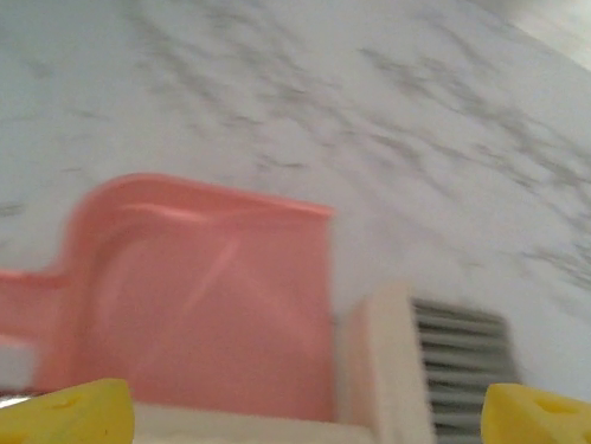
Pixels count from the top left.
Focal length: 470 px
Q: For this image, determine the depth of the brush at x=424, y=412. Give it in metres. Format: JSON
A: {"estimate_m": 0.225}
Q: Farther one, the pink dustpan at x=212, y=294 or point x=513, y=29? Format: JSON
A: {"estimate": "point x=513, y=29"}
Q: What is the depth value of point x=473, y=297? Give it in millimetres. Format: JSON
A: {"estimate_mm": 272}
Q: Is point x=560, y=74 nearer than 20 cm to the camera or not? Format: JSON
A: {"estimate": false}
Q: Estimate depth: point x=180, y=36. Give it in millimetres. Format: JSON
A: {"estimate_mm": 321}
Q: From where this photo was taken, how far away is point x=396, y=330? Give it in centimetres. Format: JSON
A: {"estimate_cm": 24.6}
